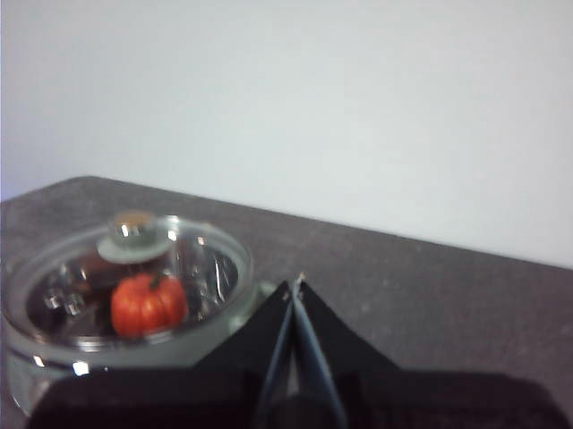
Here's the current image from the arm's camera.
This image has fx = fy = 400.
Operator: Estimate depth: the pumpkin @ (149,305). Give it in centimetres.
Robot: 42 cm.
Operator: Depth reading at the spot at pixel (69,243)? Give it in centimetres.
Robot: 47 cm.
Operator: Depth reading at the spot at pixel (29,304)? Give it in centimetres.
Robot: 40 cm.
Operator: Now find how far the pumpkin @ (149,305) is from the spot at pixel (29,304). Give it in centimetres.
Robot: 11 cm.
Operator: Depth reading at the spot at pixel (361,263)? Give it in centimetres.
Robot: 72 cm.
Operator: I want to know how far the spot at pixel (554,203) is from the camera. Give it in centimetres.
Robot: 71 cm.
